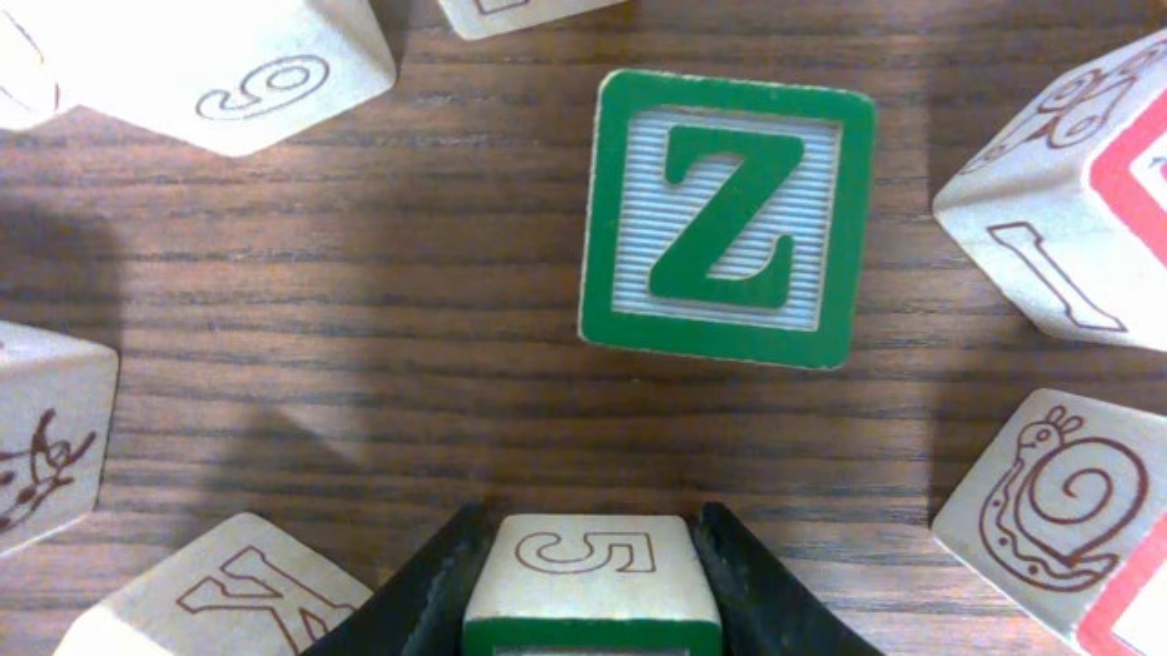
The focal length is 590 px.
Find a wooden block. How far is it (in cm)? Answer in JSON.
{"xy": [593, 585], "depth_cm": 7.5}
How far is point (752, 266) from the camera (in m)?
0.063
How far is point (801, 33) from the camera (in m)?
0.091
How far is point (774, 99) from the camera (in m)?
0.062
